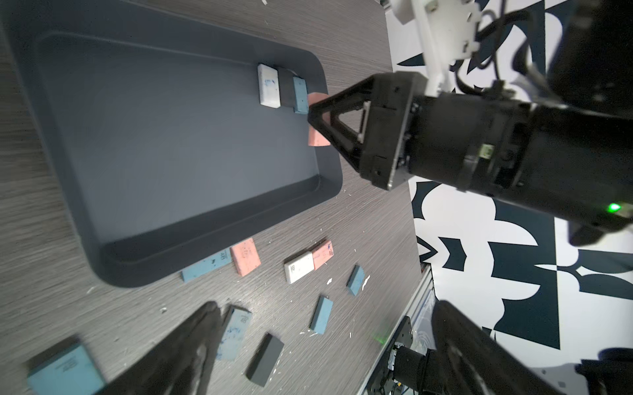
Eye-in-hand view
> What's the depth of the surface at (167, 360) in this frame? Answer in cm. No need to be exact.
7 centimetres.
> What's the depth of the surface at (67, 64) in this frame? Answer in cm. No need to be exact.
16 centimetres.
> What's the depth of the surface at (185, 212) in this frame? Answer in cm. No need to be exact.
21 centimetres.
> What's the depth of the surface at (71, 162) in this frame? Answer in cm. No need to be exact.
16 centimetres.
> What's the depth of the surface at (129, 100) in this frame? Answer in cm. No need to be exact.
18 centimetres.
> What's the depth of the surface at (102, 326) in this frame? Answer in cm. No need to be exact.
17 centimetres.
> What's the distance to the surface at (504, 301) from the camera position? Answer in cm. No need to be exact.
61 centimetres.
